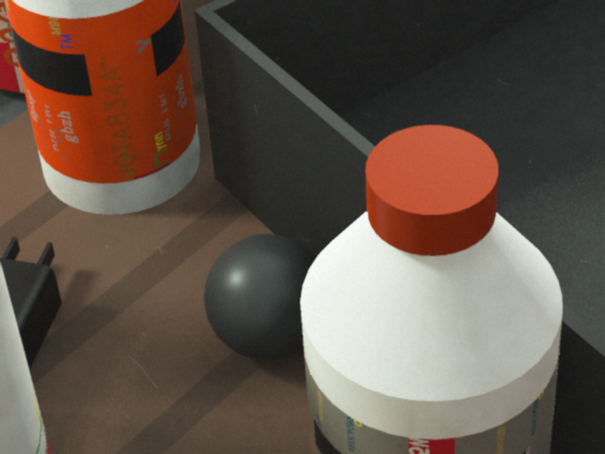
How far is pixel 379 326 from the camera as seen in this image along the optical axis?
0.370 m

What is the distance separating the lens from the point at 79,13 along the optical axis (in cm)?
50.2

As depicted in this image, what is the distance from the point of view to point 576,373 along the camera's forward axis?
0.424 meters

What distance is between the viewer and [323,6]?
552 mm

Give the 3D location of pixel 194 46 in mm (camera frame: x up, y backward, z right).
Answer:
(71, -629, -43)

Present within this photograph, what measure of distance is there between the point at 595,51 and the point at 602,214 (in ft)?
0.292

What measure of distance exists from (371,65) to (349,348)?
22.8cm

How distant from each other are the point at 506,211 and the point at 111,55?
0.477ft

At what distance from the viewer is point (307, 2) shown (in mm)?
546

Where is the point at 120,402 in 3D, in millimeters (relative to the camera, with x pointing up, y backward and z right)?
(-55, -503, -57)

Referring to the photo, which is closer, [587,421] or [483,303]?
[483,303]

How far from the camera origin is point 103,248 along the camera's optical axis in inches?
21.73

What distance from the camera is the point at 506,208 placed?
55.1 cm

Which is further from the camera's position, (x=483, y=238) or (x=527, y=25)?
(x=527, y=25)

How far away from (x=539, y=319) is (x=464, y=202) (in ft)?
0.138

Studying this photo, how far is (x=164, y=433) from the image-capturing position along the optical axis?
493mm

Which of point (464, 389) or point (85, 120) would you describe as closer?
point (464, 389)
